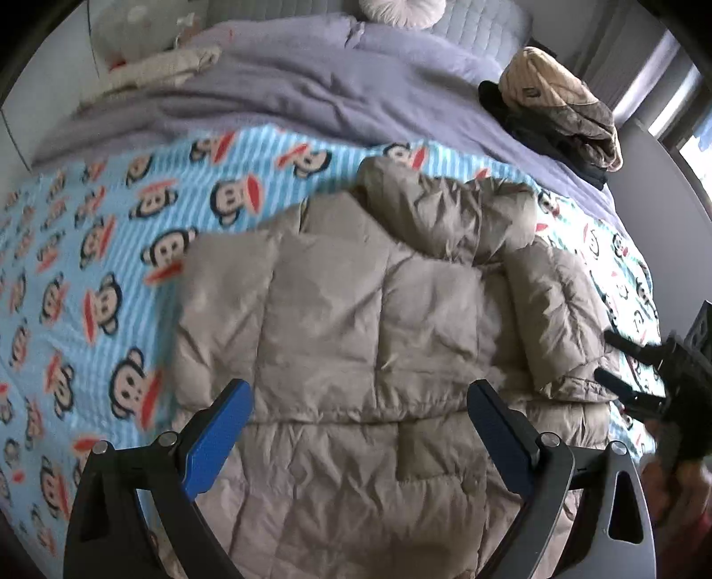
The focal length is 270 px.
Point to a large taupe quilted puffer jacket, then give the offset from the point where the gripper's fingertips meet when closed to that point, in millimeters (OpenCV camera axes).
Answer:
(356, 321), offset (-2, -21, 98)

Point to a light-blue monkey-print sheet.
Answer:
[89,267]

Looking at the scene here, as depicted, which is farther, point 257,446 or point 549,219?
point 549,219

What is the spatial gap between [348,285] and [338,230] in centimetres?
6.5

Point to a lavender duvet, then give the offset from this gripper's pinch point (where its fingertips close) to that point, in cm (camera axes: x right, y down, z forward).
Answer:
[312, 89], offset (-9.1, -45.5, 28.1)

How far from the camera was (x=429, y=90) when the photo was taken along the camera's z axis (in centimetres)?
51.0

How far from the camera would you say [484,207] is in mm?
284

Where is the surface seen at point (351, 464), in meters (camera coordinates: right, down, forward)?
(-0.006, 0.127, 0.193)

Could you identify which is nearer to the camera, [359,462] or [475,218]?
[359,462]

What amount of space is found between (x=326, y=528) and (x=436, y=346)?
0.594ft

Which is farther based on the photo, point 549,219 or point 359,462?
point 549,219

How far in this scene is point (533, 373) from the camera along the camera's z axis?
231 mm

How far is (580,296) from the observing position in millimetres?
241

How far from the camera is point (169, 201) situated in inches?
11.10

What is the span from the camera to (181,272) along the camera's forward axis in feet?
0.735

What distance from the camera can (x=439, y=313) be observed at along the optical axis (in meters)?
0.244

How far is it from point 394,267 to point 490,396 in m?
0.180

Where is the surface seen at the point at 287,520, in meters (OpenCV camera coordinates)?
(-0.057, 0.173, 0.166)

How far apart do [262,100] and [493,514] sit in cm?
67.0

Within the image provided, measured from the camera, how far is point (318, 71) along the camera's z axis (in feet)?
1.506
